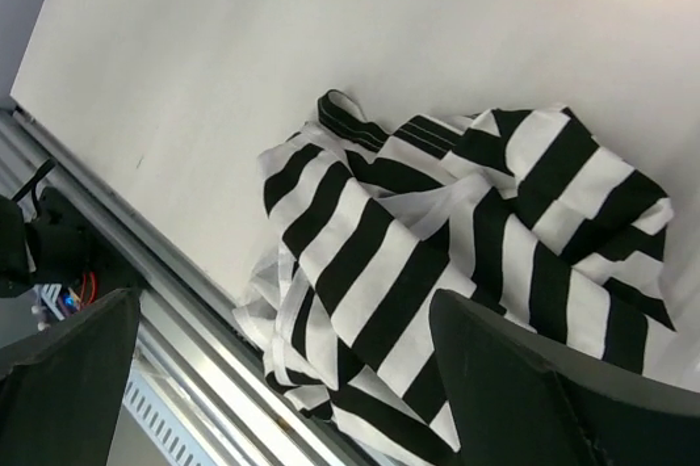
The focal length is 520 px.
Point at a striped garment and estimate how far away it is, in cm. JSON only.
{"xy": [503, 209], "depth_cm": 29.0}
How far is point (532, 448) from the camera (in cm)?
9.0
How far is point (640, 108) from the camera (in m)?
0.289
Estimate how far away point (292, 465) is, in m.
0.399
